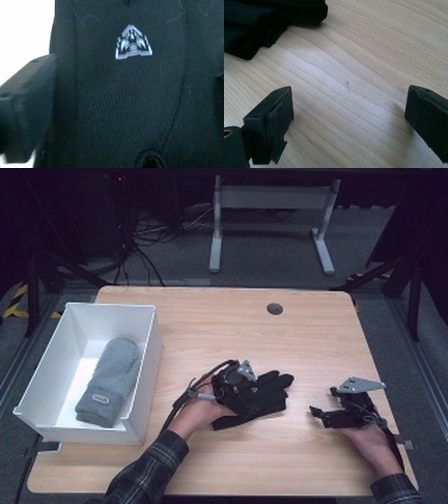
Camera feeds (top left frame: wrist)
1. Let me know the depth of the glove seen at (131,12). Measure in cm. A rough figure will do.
The depth is 11 cm.
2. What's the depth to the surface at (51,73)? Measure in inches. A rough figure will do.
4 in or so.
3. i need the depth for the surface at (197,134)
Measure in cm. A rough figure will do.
About 9 cm from the camera.
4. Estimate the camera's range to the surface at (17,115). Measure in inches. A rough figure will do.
3 in, roughly.
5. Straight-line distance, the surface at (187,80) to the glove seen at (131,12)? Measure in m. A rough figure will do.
Around 0.04 m.
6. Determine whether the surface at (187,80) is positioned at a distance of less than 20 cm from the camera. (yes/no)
Yes
